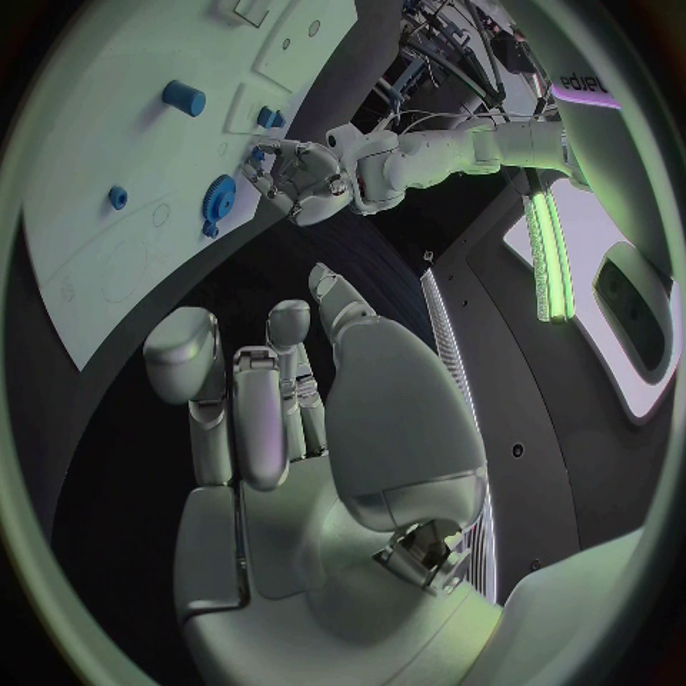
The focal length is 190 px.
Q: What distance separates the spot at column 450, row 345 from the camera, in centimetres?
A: approximately 200.2 cm
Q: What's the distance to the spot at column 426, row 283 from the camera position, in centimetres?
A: approximately 289.3 cm
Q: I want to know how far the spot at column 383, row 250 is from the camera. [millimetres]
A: approximately 2232 mm
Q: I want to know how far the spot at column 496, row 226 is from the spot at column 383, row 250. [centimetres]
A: approximately 183.1 cm
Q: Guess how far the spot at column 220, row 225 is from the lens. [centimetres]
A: approximately 28.0 cm
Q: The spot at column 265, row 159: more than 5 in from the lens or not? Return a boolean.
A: true
